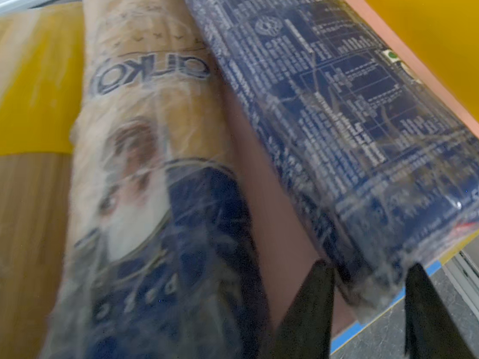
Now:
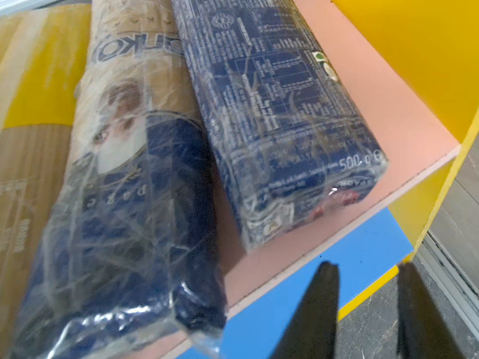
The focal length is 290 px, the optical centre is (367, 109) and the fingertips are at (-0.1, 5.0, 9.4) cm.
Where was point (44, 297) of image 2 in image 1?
out of view
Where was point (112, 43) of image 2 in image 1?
[113, 69]
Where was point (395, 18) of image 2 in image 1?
[451, 18]
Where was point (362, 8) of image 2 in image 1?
[403, 2]
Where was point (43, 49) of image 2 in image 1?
[31, 57]
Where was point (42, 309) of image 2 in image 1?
out of view
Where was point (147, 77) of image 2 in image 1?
[161, 113]
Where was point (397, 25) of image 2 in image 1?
[453, 26]
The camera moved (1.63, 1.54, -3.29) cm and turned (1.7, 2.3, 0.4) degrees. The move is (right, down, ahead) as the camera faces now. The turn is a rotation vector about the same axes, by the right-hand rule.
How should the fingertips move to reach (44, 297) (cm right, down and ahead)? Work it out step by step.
Match in image 1: out of view, so can't triangulate
Depth by eye: about 9.7 cm
Right of the camera: about -10.9 cm
Down from the camera: about 5.9 cm
From the fingertips = (right, down, depth) - fingertips = (-10.9, 5.9, 9.7) - (-0.1, 5.0, 9.4) = (-10.8, 0.9, 0.3) cm
Is that point where the fingertips would close? no
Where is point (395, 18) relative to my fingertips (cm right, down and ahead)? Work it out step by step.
Match in image 1: (451, 18)
Lens distortion: small
Without the rotation = (451, 18) rotated by (-1.7, -2.3, -0.4) degrees = (437, 28)
Parallax in x = 437 - 395 = 42 px
Pixels from centre = 437 - 367 = 70 px
Depth = (focal length * move right - pixels from centre * move ahead) / parallax = (290 * 1.63 - 70 * (-3.29)) / 42 = (472.7 - (-230.3)) / 42 = 703 / 42 = 16.7 cm
Right of the camera: about 1.6 cm
Down from the camera: about -4.9 cm
From the fingertips = (right, down, depth) - fingertips = (1.6, -4.9, 16.7) - (-0.1, 5.0, 9.4) = (1.7, -9.9, 7.3) cm
Is that point where the fingertips would close? no
